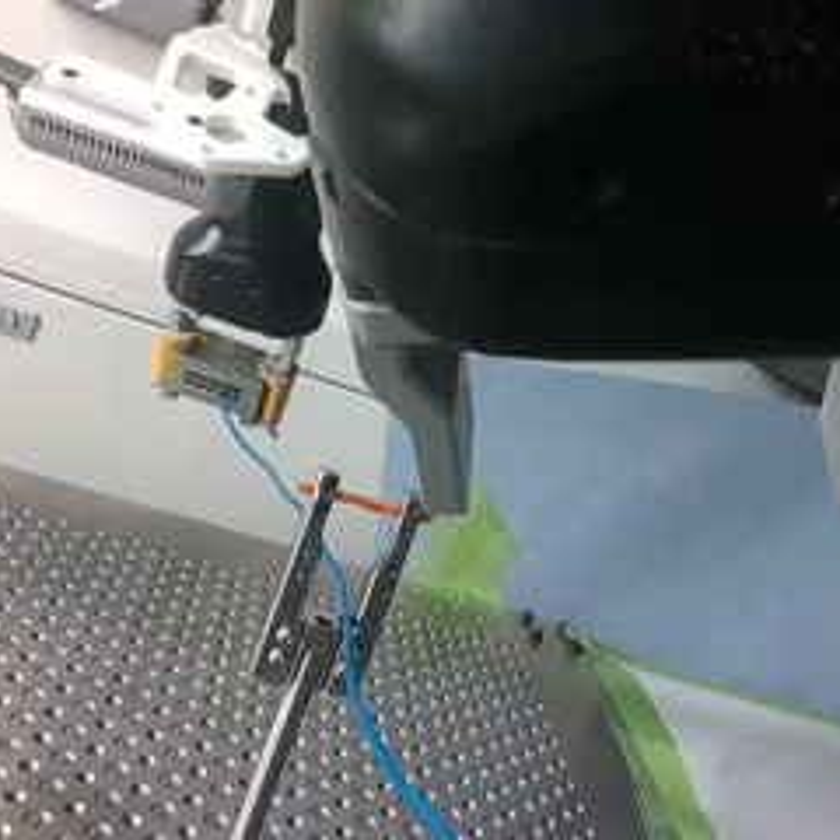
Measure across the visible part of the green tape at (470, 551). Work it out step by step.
Physical span ≈ 6.5 cm
Edges: (431, 534), (515, 558)
Apparent span = √((515 - 431)² + (558 - 534)²) = 87 px
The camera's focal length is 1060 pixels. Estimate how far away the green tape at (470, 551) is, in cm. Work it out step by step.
Distance = focal length × physical span / apparent span = 1060 × 6.5 / 87 = 79.2 cm
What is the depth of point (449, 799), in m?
0.483
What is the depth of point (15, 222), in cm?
120.7
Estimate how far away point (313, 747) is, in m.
0.483
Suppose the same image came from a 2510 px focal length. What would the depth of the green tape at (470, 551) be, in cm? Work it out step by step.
Distance = focal length × physical span / apparent span = 2510 × 6.5 / 87 = 187.5 cm
